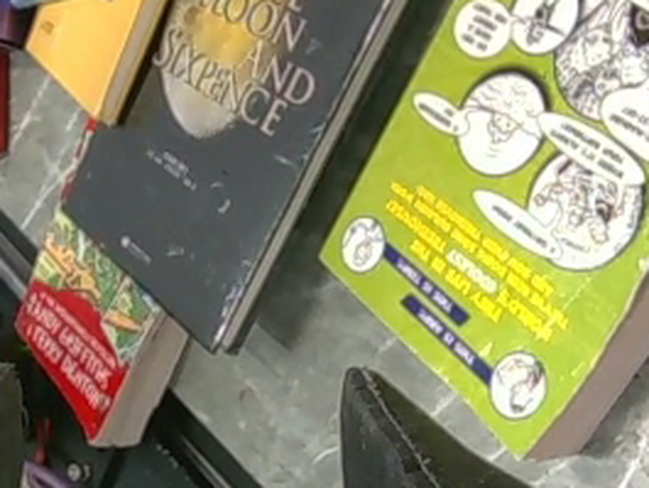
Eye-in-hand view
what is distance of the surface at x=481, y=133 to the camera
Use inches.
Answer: Roughly 14.3 inches from the viewpoint.
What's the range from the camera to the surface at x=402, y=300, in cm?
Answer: Roughly 37.7 centimetres from the viewpoint.
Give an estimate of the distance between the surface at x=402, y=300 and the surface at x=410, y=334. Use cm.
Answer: Somewhere around 1.4 centimetres.
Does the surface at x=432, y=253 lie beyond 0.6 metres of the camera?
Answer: No.
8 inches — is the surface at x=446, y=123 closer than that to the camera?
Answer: No.
